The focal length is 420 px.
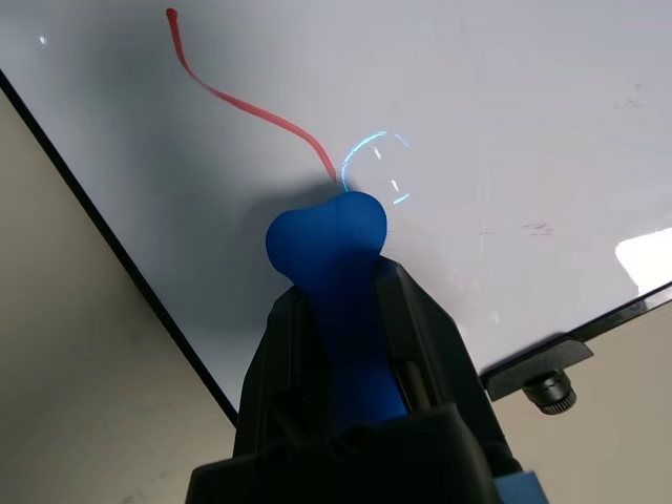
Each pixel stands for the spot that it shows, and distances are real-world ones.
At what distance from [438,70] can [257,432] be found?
0.422 ft

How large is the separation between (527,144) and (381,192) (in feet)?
0.180

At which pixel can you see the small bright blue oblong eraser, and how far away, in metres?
(337, 306), 0.130 metres

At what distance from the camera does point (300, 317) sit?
0.117 metres

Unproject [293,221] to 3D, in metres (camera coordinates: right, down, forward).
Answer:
(-0.011, -0.009, 0.128)

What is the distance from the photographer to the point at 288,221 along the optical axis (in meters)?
0.128

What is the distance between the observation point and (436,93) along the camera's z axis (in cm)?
14.7

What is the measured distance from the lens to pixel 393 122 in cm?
15.1

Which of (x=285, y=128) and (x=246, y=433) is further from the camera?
(x=285, y=128)

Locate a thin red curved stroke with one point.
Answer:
(243, 106)

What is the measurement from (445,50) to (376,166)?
1.81 inches

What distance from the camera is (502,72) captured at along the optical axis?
143 millimetres

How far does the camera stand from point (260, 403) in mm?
92

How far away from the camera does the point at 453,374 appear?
8.8 centimetres

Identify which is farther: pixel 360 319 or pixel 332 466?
pixel 360 319

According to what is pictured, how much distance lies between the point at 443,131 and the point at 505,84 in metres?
0.026

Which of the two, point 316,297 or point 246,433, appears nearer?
point 246,433

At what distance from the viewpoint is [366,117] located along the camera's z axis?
0.151 meters

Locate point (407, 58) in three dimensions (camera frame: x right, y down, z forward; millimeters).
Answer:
(27, -68, 145)
